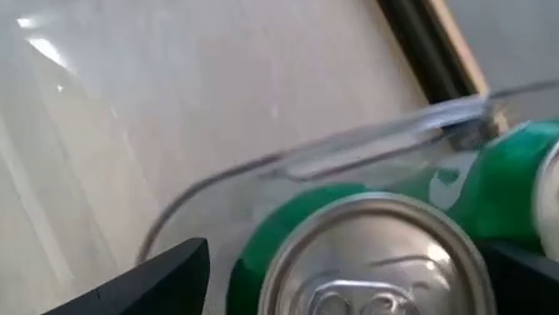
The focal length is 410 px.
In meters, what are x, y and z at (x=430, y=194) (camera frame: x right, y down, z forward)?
(0.046, 0.011, 0.120)

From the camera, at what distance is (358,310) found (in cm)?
8.6

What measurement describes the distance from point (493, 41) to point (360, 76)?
3.125 feet

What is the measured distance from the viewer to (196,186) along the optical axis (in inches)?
8.78

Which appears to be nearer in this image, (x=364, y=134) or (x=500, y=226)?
(x=500, y=226)

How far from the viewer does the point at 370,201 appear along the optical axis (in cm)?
9.1

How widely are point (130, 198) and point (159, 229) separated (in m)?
0.022

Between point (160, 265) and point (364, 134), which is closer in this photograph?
point (160, 265)

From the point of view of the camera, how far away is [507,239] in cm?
10.3

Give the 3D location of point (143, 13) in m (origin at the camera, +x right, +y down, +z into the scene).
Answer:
(-0.077, -0.081, 0.241)

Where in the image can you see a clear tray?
[402, 138]

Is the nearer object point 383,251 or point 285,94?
point 383,251

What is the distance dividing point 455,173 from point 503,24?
1.121m

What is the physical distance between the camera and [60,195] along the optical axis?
21.0 cm

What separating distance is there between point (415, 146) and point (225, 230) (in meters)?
0.126

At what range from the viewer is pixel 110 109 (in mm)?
225

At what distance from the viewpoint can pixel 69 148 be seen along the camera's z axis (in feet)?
0.710

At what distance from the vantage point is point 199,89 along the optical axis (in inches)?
9.30
